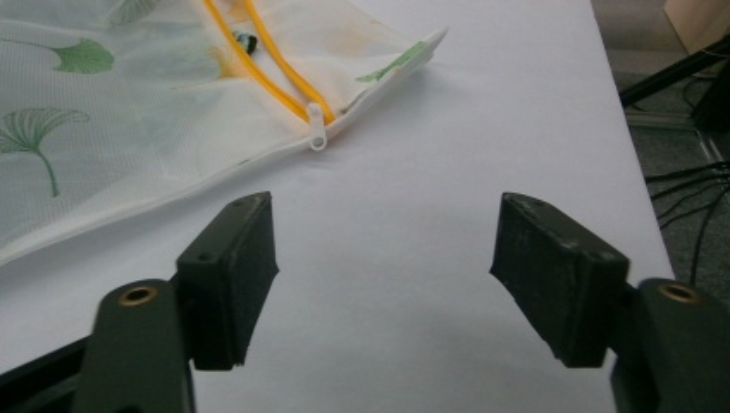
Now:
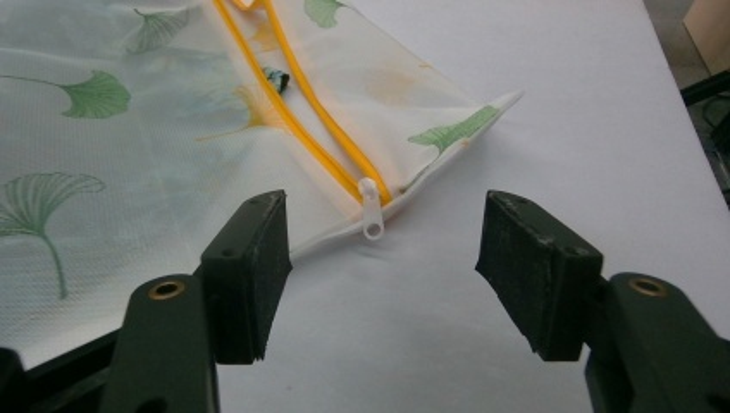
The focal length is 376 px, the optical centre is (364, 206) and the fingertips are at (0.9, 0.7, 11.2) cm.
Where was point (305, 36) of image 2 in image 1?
[272, 6]
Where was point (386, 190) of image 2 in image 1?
[330, 112]
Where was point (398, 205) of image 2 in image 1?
[341, 124]
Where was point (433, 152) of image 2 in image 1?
[372, 83]
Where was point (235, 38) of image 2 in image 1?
[209, 11]
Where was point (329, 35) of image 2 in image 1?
[293, 3]
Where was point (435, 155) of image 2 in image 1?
[373, 84]
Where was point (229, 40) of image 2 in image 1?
[204, 12]
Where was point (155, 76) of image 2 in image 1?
[137, 43]
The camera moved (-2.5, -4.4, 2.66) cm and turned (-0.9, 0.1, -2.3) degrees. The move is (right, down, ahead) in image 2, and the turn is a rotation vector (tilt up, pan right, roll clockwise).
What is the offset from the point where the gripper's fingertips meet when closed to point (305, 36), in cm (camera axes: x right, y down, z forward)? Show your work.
Same point in image 1: (272, 6)
Lens distortion: small
Corrected for the turn = (272, 6) rotated by (0.9, -0.1, 2.3) degrees = (279, -5)
Parallax in y = -5 - 36 = -41 px
Pixels from centre = -5 - 206 = -211 px
Depth = (focal length * move down - pixels from centre * move ahead) / parallax = (376 * (-4.4) - (-211) * 2.66) / (-41) = (-1654.4 - (-561.26)) / (-41) = -1093.14 / (-41) = 26.7 cm
Right of the camera = (x - centre x) * depth / focal length = (305 - 364) * 26.7 / 376 = -4.2 cm
Down from the camera = (y - centre y) * depth / focal length = (36 - 206) * 26.7 / 376 = -12.1 cm
Offset = (right, down, depth) - fingertips = (-4.2, -12.1, 26.7) - (0.9, 0.7, 11.2) = (-5.1, -12.8, 15.5) cm
Between the fingers? no
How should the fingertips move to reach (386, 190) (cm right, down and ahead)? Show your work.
Same point in image 1: (330, 112)
Lens distortion: small
Corrected for the turn = (330, 112) rotated by (0.9, -0.1, 2.3) degrees = (333, 104)
Parallax in y = 104 - 190 = -86 px
Pixels from centre = 104 - 206 = -102 px
Depth = (focal length * move down - pixels from centre * move ahead) / parallax = (376 * (-4.4) - (-102) * 2.66) / (-86) = (-1654.4 - (-271.32)) / (-86) = -1383.08 / (-86) = 16.1 cm
Right of the camera = (x - centre x) * depth / focal length = (386 - 364) * 16.1 / 376 = 0.9 cm
Down from the camera = (y - centre y) * depth / focal length = (190 - 206) * 16.1 / 376 = -0.7 cm
Offset = (right, down, depth) - fingertips = (0.9, -0.7, 16.1) - (0.9, 0.7, 11.2) = (0.0, -1.4, 4.9) cm
Between the fingers? no
